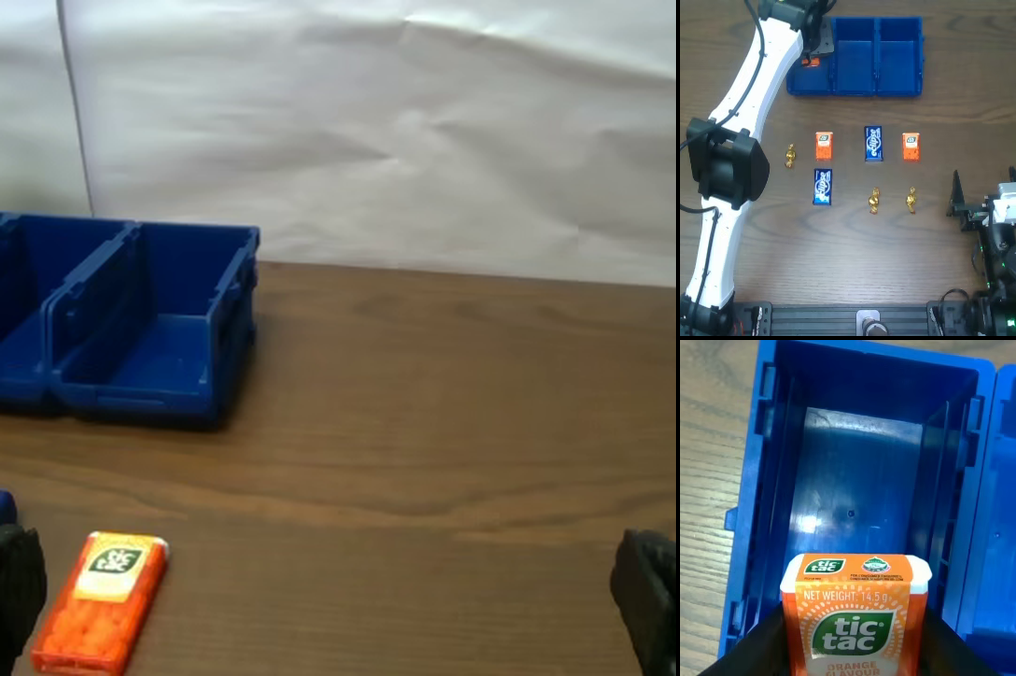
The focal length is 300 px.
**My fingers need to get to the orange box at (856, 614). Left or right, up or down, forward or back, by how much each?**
0.3cm to the right, 2.0cm up and 1.7cm back

